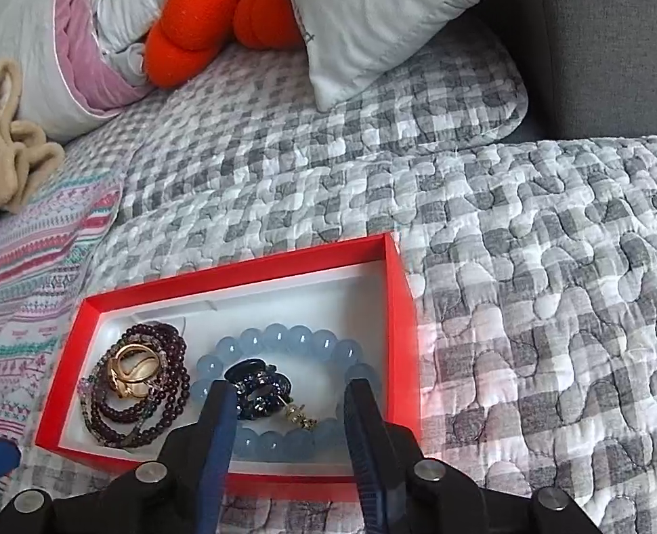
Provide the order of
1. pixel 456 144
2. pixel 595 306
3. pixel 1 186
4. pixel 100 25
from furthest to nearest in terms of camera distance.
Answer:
pixel 100 25 → pixel 1 186 → pixel 456 144 → pixel 595 306

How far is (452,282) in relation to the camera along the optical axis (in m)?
0.204

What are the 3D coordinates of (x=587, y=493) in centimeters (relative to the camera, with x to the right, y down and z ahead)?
(10.3, 8.5, 12.0)

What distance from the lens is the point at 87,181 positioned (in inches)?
23.31

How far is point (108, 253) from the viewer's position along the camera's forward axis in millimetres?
355

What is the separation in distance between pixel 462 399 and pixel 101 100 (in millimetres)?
848

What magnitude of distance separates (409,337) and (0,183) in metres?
0.765

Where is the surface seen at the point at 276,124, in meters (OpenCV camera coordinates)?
(-0.051, -0.144, 0.400)

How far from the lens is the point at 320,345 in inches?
6.20

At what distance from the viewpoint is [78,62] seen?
65.6 centimetres

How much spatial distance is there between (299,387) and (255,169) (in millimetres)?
258

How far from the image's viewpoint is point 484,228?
0.711 ft

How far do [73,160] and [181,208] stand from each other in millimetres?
539

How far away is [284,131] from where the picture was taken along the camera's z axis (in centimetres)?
38.2

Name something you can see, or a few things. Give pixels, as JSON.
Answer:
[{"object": "blue bracelet", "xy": [297, 340]}, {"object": "grey armrest", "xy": [643, 26]}]

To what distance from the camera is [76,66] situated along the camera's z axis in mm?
656

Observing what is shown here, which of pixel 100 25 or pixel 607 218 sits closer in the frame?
pixel 607 218

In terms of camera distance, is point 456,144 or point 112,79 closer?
point 456,144
